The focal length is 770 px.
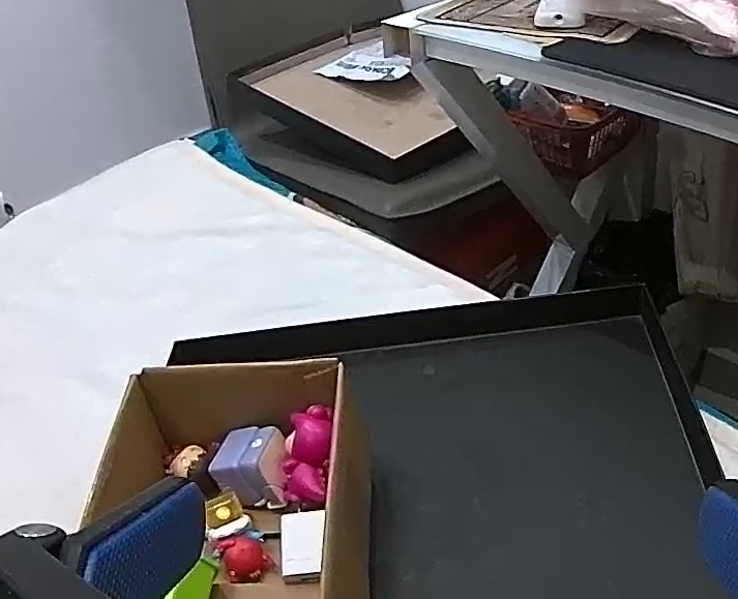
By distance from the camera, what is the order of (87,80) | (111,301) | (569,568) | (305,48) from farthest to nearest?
(87,80) > (305,48) > (111,301) > (569,568)

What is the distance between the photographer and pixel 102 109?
1848 mm

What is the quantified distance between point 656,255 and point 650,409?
514 millimetres

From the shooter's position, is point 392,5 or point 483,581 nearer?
point 483,581

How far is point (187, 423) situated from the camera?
529 millimetres

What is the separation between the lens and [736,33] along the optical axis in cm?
50.6

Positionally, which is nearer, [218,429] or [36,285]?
[218,429]

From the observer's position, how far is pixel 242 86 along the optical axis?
3.421 feet

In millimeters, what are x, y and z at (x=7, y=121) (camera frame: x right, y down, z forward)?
(-888, -426, 1702)

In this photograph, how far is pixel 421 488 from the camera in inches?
20.46

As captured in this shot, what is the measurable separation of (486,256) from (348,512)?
25.79 inches

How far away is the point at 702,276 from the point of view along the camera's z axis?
2.775ft

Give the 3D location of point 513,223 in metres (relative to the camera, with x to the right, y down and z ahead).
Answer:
(0.199, -0.104, 1.047)

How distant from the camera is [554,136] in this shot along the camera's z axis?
33.01 inches

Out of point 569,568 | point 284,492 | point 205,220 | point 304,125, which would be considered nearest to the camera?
point 569,568

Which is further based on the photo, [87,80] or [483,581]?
[87,80]

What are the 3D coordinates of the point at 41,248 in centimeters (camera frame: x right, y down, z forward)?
(-40.0, -6.1, 88.1)

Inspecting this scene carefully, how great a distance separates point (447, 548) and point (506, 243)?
64.0cm

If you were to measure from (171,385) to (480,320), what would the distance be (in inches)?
10.01

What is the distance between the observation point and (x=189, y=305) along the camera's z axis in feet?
2.418

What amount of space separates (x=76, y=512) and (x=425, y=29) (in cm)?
48.9

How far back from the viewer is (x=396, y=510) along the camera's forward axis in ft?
1.668

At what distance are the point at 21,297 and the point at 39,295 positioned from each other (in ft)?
0.081
